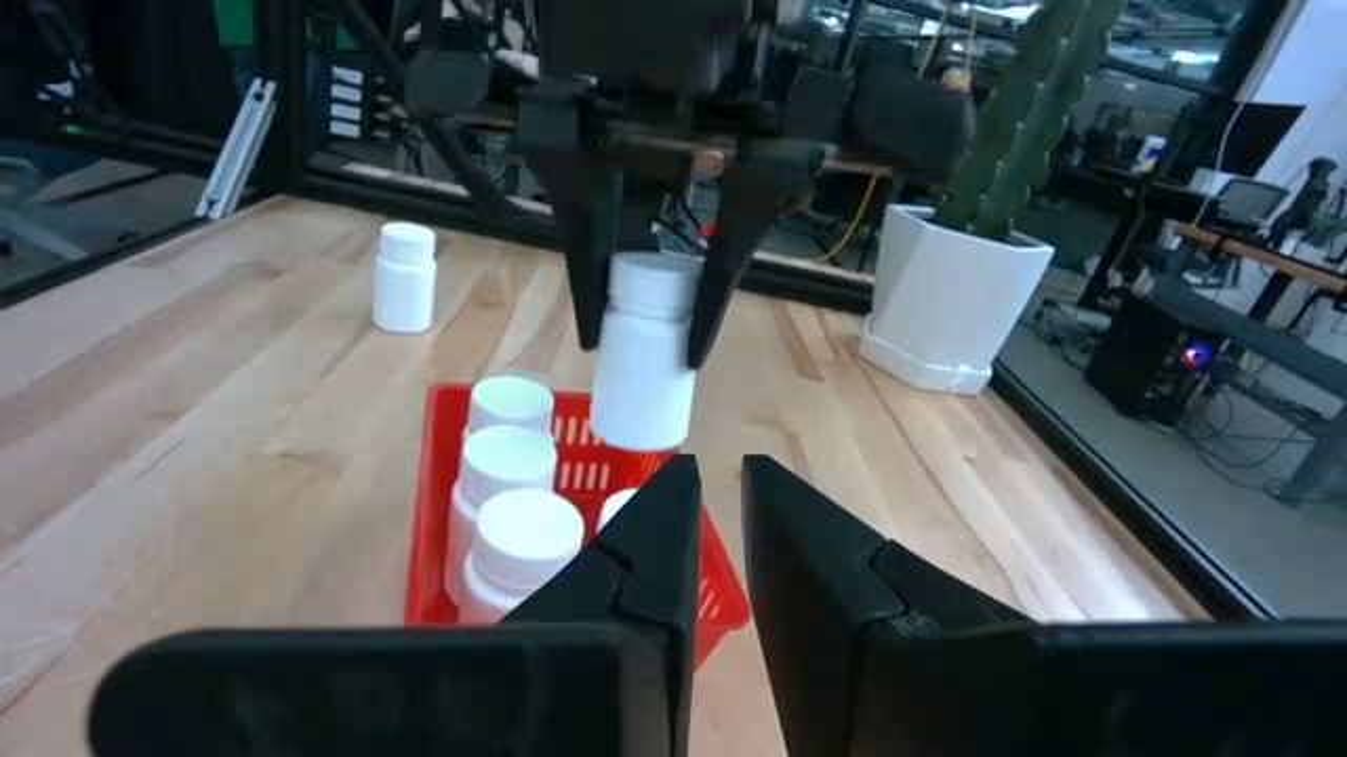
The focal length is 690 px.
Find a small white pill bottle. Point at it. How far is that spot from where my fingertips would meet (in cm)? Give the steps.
Where the fingertips would meet: pixel (734, 493), depth ≈ 10.9 cm
Small white pill bottle: pixel (405, 261), depth ≈ 47.5 cm
Forward = object depth − fingertip depth = 47.5 − 10.9 = 36.6 cm
Right of the fingertips ≈ -19.4 cm
Down from the fingertips ≈ -9.9 cm
Distance = √(forward² + right² + down²) = √(36.6² + (-19.4)² + (-9.9)²) = 42.6 cm
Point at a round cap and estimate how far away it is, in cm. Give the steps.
Position in the image: (508, 453)
Edge pixels: (461, 464), (556, 464)
Apparent size = 556 − 461 = 95 px
Real size ≈ 3.5 cm
Distance = focal length × real size ÷ apparent size = 690 × 3.5 ÷ 95 = 25.4 cm
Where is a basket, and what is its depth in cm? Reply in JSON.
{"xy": [600, 469], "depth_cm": 36.1}
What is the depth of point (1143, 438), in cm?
281.3
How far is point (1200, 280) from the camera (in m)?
3.022
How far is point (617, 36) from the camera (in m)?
0.173
